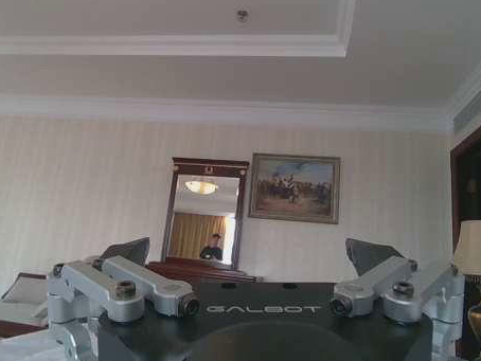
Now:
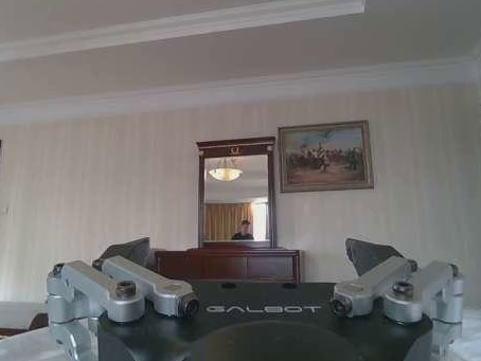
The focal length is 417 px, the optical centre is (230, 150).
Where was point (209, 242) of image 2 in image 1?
[172, 258]
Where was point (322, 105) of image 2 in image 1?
[299, 137]
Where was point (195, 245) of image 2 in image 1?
[158, 259]
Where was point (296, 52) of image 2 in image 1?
[279, 83]
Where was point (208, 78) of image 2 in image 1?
[192, 96]
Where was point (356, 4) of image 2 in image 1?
[339, 48]
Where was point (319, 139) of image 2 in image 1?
[291, 169]
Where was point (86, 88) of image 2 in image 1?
[71, 89]
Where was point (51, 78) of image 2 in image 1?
[37, 76]
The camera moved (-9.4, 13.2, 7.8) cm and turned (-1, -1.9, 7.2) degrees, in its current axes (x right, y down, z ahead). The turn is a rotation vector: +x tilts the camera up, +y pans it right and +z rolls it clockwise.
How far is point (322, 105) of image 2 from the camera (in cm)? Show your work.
Same point in image 1: (299, 137)
Lens distortion: small
With the camera's turn undone = (299, 137) rotated by (1, 1.9, -7.2) degrees = (311, 120)
Parallax in y = 120 − 105 = 15 px
Pixels from centre = 120 − 150 = -30 px
Depth = (focal length × move down − pixels from centre × move ahead) ÷ parallax = (417 × 13.2 − (-30) × 7.8) ÷ 15 = (5504.4 − (-234)) ÷ 15 = 5738.4 ÷ 15 = 382.6 cm
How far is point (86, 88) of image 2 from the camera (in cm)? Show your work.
Same point in image 1: (71, 89)
Lens distortion: small
With the camera's turn undone = (71, 89) rotated by (1, 1.9, -7.2) degrees = (80, 102)
Parallax in y = 102 − 88 = 14 px
Pixels from centre = 102 − 150 = -48 px
Depth = (focal length × move down − pixels from centre × move ahead) ÷ parallax = (417 × 13.2 − (-48) × 7.8) ÷ 14 = (5504.4 − (-374.4)) ÷ 14 = 5878.8 ÷ 14 = 419.9 cm
